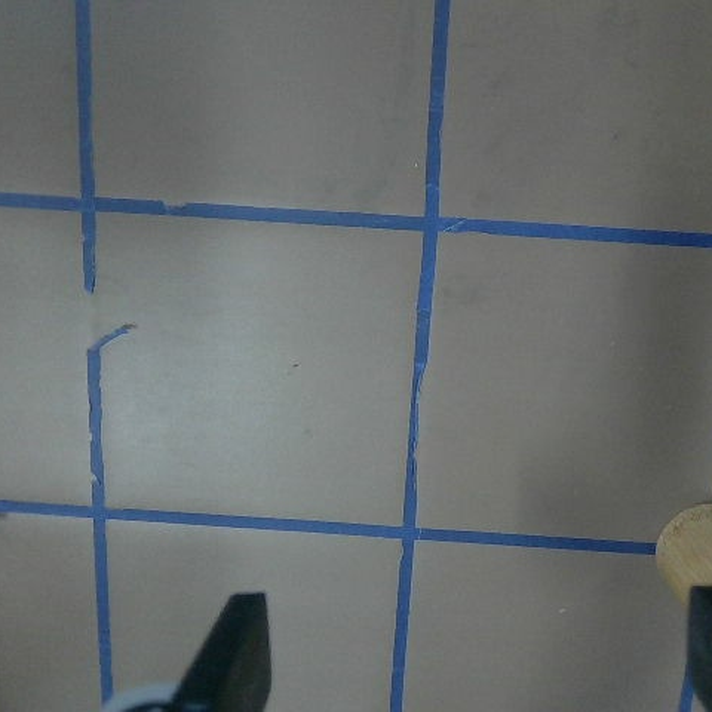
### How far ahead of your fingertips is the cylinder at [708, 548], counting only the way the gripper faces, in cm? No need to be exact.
About 31cm along the axis.

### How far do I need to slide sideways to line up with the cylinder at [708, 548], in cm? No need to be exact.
Just about 18cm to the right.

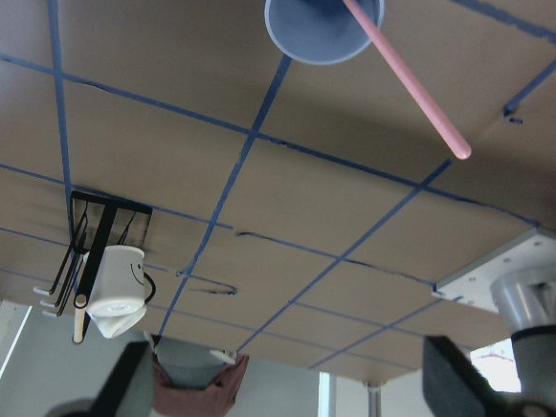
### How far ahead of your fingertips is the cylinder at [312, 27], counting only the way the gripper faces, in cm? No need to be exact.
About 19cm along the axis.

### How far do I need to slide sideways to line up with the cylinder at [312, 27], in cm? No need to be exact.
Just about 3cm to the right.

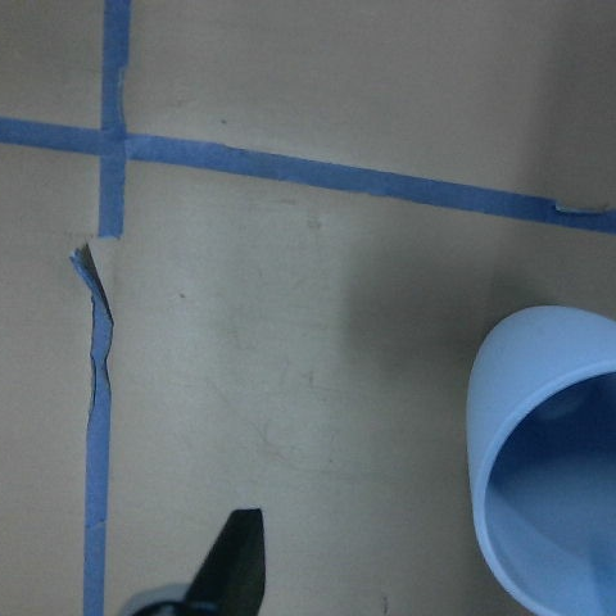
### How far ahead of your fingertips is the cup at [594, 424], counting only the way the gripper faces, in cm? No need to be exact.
About 8cm along the axis.

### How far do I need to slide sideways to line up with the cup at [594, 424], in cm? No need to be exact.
Just about 7cm to the right.

